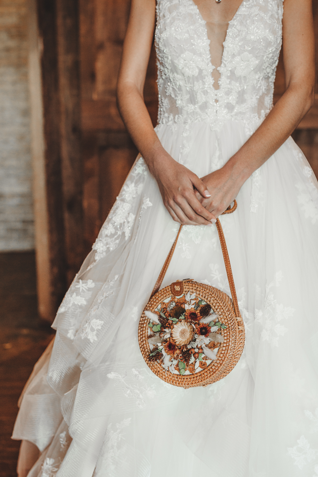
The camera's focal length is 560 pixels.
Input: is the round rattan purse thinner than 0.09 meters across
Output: Nope
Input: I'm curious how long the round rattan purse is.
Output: 0.340 meters
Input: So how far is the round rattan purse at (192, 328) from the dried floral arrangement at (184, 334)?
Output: 0.018 meters
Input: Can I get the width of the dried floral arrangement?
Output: 0.145 meters
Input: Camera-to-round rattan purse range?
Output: 1.004 meters
